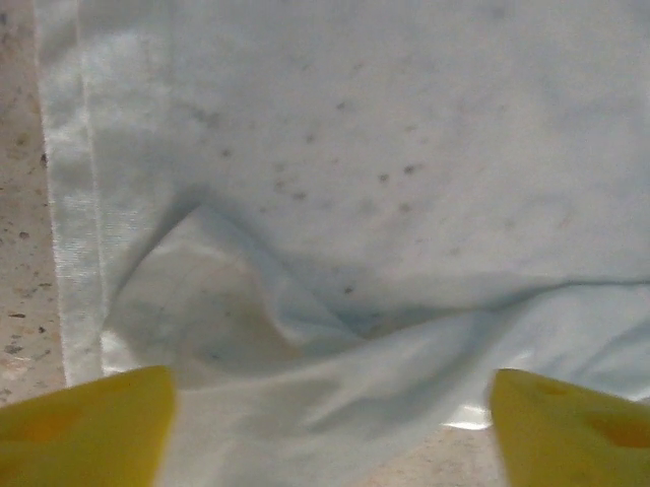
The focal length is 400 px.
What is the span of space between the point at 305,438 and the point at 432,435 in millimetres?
85

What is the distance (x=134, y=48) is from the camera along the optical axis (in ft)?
0.33

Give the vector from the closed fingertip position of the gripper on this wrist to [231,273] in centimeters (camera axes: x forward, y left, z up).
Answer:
(4.2, 3.3, 2.4)

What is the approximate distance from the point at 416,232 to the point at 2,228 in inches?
5.38

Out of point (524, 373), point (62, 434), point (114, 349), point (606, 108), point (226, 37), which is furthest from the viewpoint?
point (606, 108)

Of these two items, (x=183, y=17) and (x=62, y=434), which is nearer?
(x=62, y=434)

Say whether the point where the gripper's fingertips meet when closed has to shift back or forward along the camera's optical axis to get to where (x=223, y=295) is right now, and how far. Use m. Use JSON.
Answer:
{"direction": "forward", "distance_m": 0.045}

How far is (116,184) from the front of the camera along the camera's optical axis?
0.11 m

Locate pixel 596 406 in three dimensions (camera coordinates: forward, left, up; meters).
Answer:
(0.071, -0.049, -0.030)

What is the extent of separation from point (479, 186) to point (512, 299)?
0.07 metres

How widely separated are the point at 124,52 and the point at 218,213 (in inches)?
1.98

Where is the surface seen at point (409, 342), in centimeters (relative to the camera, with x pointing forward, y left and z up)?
(18.5, -4.0, -4.7)

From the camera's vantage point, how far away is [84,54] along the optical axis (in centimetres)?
9.7

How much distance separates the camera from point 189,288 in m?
0.13

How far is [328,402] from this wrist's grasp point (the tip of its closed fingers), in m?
0.09

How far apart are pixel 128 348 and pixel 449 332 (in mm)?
142

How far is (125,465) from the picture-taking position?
74 mm

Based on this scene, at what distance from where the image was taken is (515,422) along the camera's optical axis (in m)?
0.08

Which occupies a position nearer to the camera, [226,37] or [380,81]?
[226,37]

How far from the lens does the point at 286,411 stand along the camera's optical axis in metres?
0.17

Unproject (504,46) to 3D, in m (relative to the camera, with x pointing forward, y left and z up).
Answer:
(0.145, -0.067, 0.073)

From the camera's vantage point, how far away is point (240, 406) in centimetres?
15.6

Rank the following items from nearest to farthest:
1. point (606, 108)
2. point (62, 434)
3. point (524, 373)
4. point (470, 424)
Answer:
point (62, 434)
point (524, 373)
point (606, 108)
point (470, 424)

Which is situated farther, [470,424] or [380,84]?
[470,424]

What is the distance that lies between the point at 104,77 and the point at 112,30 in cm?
1.1

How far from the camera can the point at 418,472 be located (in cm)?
23.3

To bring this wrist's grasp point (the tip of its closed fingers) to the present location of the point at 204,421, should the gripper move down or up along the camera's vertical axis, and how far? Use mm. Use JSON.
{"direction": "down", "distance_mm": 35}
